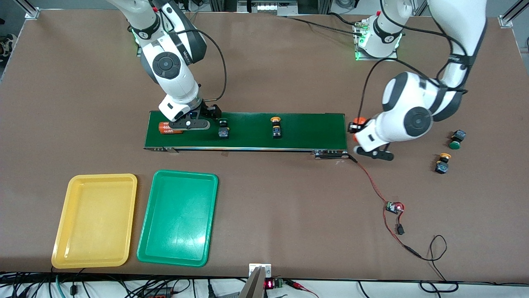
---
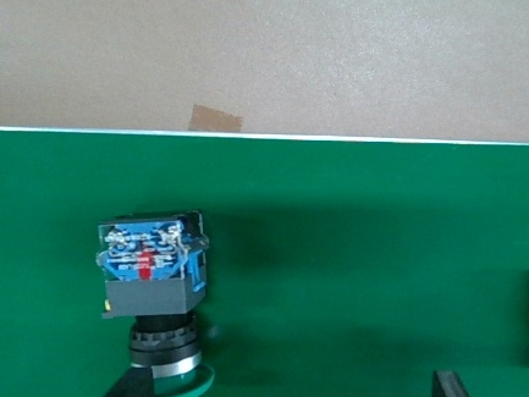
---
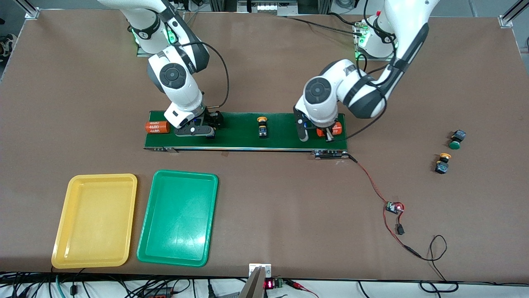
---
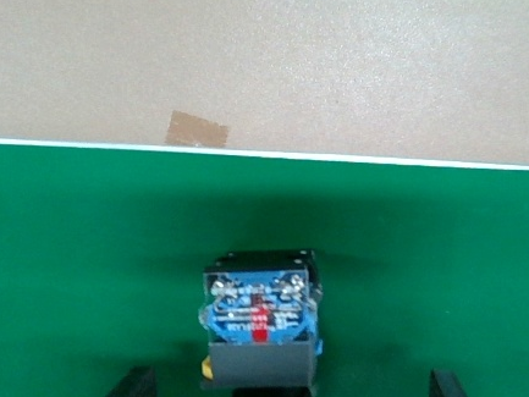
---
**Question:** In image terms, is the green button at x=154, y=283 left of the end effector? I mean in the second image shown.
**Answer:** yes

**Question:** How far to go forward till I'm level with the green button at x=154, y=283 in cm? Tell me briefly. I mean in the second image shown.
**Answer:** The green button at x=154, y=283: 1.8cm.

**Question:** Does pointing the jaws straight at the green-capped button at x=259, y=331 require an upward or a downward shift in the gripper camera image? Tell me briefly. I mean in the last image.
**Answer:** Up, as the camera sees it.

